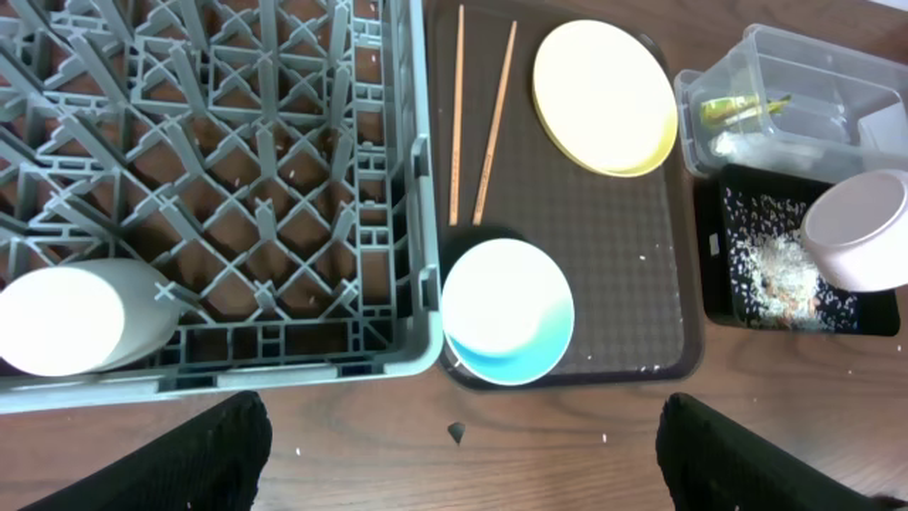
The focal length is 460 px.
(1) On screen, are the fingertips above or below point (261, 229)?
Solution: Below
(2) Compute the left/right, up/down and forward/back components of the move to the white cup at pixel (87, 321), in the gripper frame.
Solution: Left 0.194 metres, then down 0.064 metres, then forward 0.129 metres
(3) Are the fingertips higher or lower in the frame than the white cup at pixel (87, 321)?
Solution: Lower
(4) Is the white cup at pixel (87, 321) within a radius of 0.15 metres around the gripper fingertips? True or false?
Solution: False
